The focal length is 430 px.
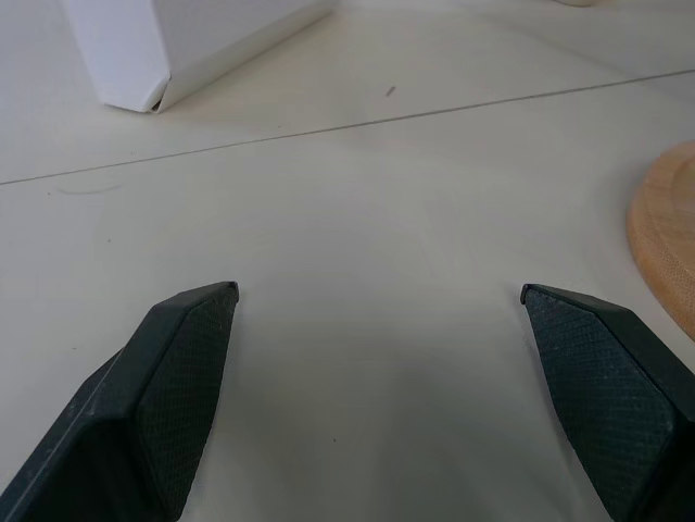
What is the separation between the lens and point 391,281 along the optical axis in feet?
0.38

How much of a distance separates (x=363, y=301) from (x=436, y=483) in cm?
4.5

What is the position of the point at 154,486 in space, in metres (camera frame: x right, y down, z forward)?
(-0.028, 0.033, 0.062)

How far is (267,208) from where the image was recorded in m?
0.14

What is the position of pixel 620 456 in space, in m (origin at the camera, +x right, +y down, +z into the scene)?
(0.042, 0.030, 0.065)

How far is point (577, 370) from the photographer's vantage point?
0.08m

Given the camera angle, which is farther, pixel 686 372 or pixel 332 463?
pixel 332 463

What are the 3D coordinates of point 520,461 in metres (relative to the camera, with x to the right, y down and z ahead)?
(0.034, 0.040, 0.085)

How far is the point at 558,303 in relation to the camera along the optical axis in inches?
3.40

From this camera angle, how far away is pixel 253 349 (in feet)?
0.32

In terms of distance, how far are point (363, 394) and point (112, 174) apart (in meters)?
0.12

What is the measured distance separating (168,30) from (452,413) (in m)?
0.16

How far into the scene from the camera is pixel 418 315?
10.7cm

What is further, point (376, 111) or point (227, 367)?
point (376, 111)

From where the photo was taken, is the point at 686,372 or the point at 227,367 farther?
the point at 227,367

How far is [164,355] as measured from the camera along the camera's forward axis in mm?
65

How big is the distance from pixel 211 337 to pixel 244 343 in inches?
0.70

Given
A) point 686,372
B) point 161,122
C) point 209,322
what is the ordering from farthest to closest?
point 161,122, point 209,322, point 686,372

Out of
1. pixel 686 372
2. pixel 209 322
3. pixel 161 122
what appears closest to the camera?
pixel 686 372

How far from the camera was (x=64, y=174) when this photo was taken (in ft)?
0.48

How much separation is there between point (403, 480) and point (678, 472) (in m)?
0.04

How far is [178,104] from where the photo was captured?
0.18 meters

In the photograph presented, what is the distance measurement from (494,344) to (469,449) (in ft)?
0.09
